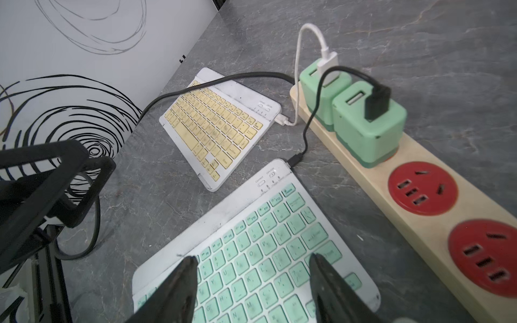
To get the black plug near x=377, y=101 out of the picture by the shortest sideways route, do I slide it right or left?
Right
As a diptych made by cutting this image in two, which panel shows the black plug, right or left?
Right
